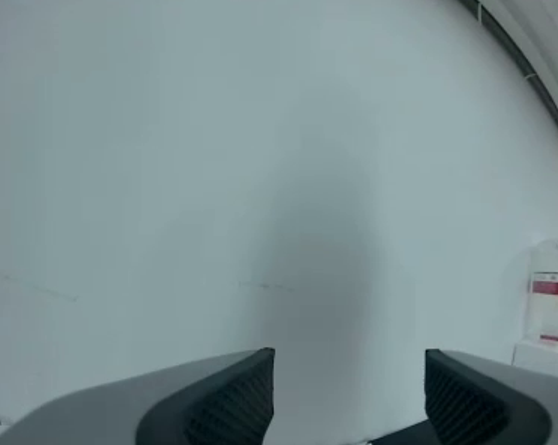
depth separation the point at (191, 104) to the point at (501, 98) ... 0.307 metres
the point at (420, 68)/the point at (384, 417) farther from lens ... the point at (420, 68)
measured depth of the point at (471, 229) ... 0.542 metres
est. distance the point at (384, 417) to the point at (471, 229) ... 0.619 metres
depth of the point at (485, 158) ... 0.609 metres
